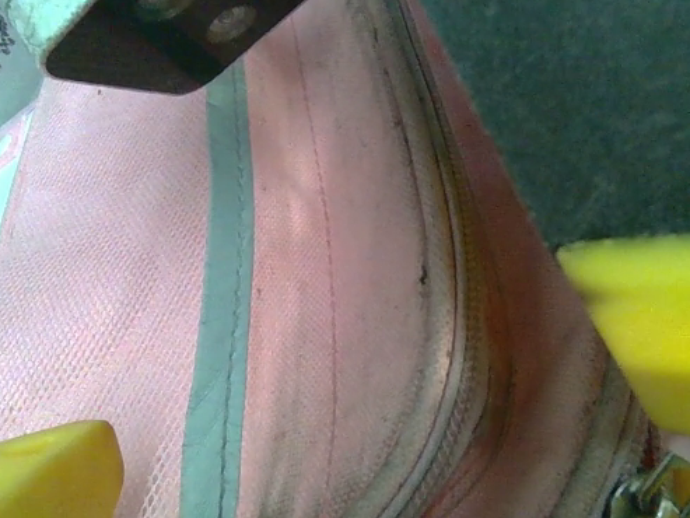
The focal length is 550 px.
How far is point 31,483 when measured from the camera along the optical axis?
7.5 centimetres

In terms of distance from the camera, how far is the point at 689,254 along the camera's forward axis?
0.132 ft

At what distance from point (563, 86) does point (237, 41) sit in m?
0.08

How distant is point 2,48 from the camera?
1.944 feet

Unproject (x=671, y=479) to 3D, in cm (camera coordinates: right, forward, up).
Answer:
(5.1, 8.3, -3.4)

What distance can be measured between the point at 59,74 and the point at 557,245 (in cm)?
8.1

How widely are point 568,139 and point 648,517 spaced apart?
0.08 metres

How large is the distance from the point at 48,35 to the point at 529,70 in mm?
72

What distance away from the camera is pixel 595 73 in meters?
0.04

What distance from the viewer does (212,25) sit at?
96 mm

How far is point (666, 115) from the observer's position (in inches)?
1.50

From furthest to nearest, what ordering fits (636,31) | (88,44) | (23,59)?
1. (23,59)
2. (88,44)
3. (636,31)

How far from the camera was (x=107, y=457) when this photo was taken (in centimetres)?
9.4

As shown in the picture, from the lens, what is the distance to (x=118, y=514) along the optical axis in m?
0.10

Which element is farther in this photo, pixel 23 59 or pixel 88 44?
pixel 23 59

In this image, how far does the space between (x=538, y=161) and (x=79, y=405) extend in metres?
0.11

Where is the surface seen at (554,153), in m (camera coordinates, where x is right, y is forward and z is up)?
(0.017, 0.042, 0.008)

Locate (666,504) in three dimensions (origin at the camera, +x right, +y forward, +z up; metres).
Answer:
(0.050, 0.083, -0.038)

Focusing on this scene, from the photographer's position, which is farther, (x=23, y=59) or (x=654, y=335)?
(x=23, y=59)

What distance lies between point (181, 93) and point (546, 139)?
8.4 centimetres

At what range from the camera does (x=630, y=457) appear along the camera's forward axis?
85 mm

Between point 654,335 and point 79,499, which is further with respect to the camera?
point 79,499

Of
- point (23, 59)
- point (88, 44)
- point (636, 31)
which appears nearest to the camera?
point (636, 31)
